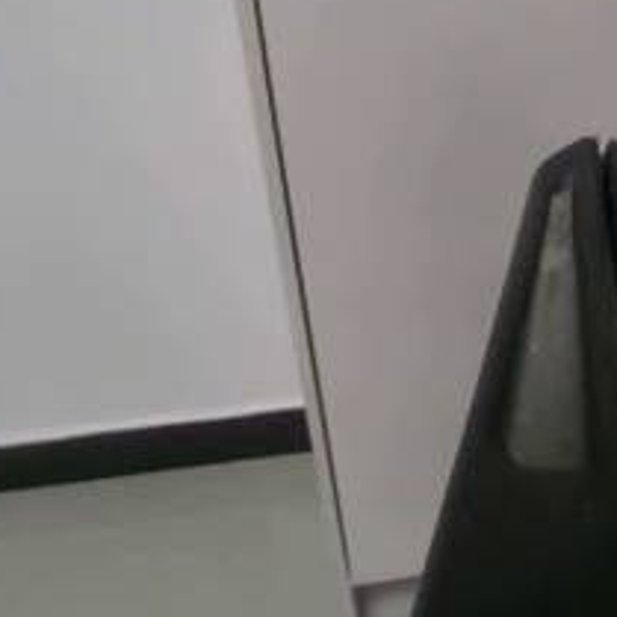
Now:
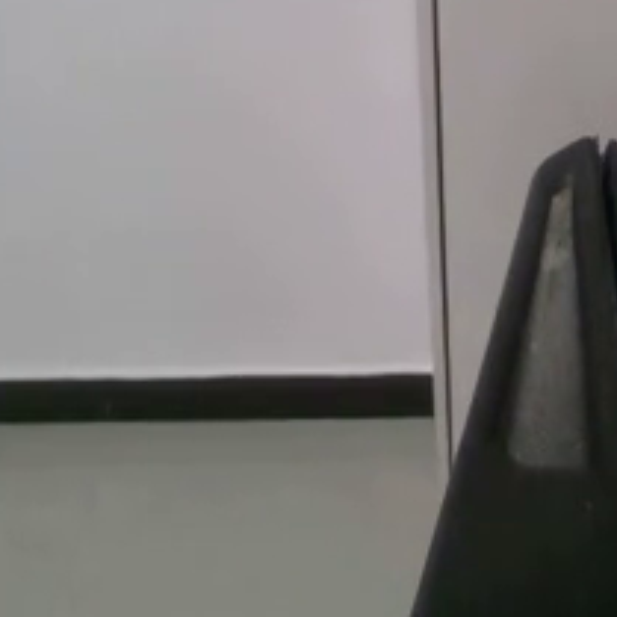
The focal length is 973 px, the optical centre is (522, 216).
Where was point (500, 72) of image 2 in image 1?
[340, 102]
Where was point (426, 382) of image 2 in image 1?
[299, 417]
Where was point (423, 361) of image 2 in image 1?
[293, 396]
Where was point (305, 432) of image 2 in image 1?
[187, 482]
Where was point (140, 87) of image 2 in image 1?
out of view
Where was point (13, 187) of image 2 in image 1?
out of view
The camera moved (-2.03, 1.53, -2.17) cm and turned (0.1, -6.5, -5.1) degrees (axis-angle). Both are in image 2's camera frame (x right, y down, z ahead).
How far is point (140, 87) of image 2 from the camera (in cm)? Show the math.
Same point in image 1: out of view, so can't triangulate
Estimated depth: about 86.3 cm
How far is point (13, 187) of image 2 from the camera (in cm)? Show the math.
Same point in image 1: out of view, so can't triangulate
Estimated depth: about 92.1 cm
